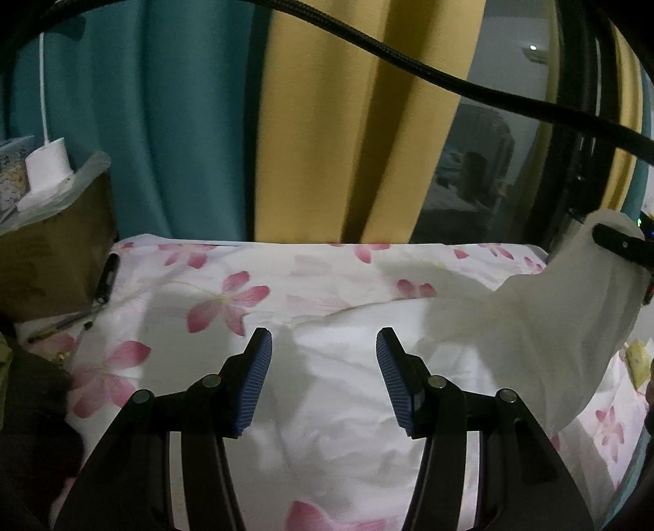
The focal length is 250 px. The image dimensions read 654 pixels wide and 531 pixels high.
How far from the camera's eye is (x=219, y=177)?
0.30 m

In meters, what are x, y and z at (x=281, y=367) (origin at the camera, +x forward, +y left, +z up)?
(0.221, 0.040, -0.093)

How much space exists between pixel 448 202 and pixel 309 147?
595mm

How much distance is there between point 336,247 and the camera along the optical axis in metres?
0.41

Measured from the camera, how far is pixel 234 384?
76mm

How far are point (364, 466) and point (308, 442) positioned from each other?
0.170 ft

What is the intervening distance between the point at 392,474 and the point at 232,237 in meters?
0.37

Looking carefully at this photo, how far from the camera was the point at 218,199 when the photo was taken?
0.33 meters

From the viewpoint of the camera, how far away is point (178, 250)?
0.33 metres

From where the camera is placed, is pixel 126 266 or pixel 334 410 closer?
pixel 334 410

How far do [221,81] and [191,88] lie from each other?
41 millimetres

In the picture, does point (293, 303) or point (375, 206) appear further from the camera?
point (375, 206)

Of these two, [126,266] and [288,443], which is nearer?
[288,443]

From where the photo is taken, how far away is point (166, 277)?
286 millimetres

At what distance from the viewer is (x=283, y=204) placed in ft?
1.12

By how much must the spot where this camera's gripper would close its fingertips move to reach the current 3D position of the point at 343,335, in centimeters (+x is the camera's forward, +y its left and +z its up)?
(12.8, -2.0, -3.6)

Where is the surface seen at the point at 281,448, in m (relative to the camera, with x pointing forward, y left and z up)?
(0.164, 0.035, -0.146)

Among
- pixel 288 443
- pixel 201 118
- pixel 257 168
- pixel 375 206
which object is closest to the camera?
pixel 288 443

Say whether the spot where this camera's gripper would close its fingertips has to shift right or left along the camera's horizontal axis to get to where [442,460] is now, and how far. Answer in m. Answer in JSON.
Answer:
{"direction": "right", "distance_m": 0.029}

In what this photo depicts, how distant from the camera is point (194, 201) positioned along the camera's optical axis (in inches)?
12.31

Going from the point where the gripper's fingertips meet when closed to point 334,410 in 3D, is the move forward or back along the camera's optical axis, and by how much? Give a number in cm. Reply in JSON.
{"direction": "forward", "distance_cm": 6.5}

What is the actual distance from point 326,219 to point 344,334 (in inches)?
7.18

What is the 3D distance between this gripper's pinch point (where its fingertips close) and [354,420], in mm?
118

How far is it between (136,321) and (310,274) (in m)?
0.24

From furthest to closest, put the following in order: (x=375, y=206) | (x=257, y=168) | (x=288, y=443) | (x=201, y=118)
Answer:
(x=375, y=206) > (x=257, y=168) > (x=201, y=118) > (x=288, y=443)

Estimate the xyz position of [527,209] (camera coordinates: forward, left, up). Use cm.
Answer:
(87.0, -94.8, 27.4)

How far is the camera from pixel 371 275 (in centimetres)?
36.2
